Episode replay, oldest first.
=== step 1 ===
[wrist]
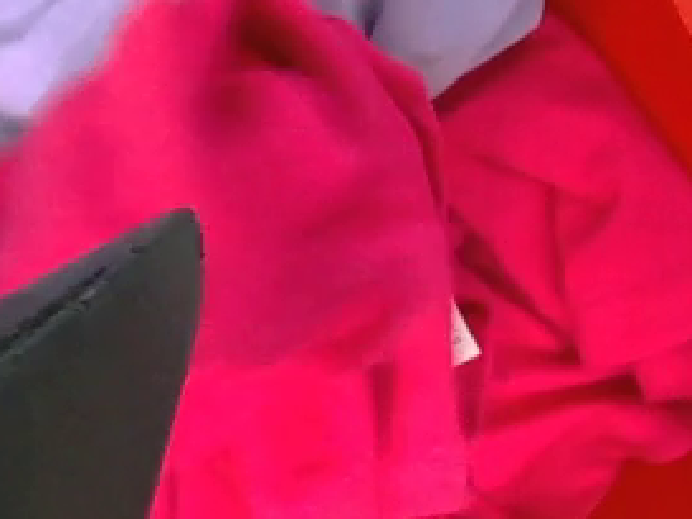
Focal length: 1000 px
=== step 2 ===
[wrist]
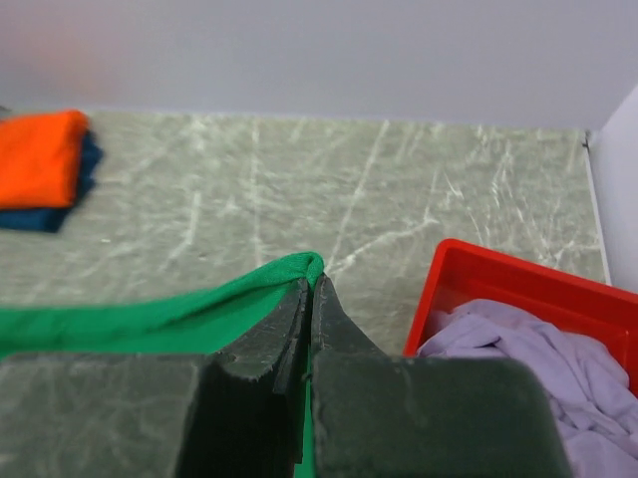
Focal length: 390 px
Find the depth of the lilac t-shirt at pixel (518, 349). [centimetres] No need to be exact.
46
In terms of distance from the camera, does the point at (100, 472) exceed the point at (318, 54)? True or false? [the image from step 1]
false
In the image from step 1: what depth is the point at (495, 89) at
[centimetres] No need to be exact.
33
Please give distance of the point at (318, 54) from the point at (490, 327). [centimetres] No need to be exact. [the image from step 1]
14
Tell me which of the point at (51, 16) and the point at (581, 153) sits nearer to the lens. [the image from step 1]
point at (51, 16)
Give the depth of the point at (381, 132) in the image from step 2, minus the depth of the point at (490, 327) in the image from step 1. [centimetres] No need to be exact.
34
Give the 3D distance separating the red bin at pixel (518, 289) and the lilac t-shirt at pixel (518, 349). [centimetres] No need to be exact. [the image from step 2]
10
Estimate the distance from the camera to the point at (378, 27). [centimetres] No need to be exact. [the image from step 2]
54
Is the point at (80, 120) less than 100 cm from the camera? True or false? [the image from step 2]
true
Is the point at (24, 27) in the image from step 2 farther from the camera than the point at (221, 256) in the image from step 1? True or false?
true
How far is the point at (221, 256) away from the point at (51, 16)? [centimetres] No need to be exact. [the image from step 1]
9
